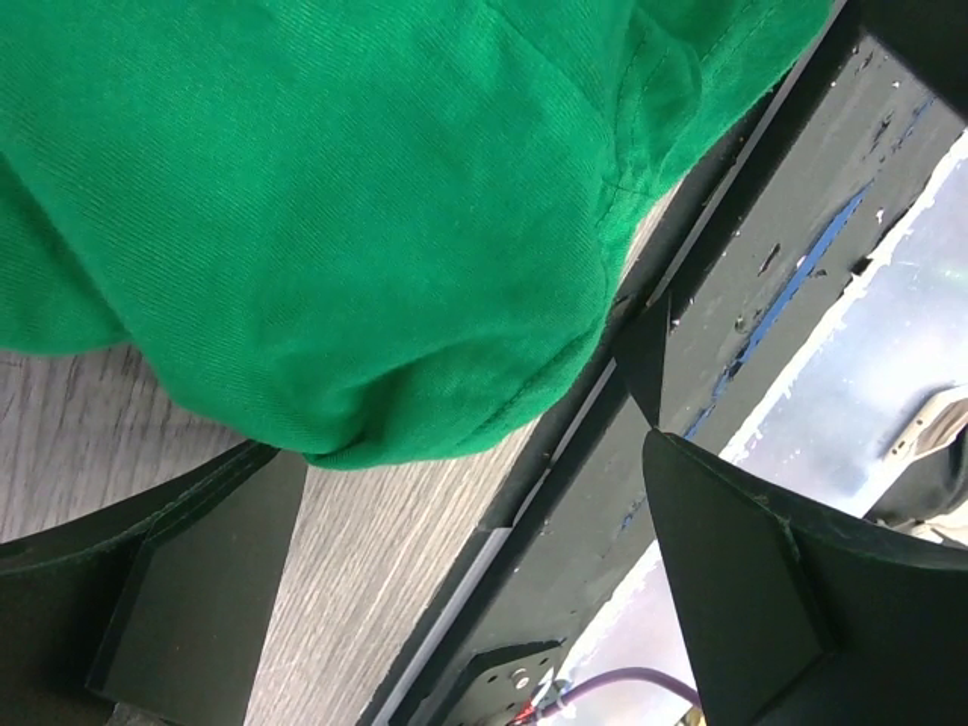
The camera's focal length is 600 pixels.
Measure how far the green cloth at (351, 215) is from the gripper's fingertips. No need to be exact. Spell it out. Three inches
